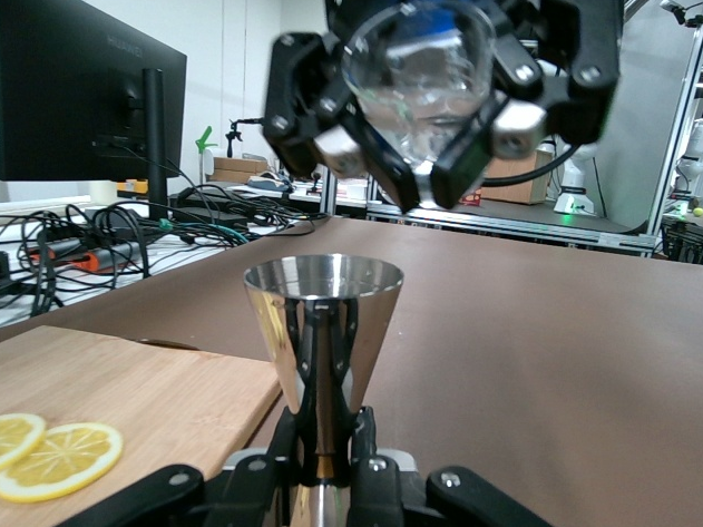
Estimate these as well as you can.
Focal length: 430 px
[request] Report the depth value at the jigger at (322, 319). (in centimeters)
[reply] The depth is 10.7 cm.
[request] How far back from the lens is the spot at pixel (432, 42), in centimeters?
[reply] I'd say 18.1 cm.
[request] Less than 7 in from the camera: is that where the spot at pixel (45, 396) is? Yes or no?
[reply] No.
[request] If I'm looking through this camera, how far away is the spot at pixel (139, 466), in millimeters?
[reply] Its depth is about 238 mm.
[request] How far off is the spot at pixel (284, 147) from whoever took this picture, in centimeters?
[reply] Close to 21.3 cm.
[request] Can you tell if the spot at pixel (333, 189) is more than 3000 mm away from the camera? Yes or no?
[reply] No.
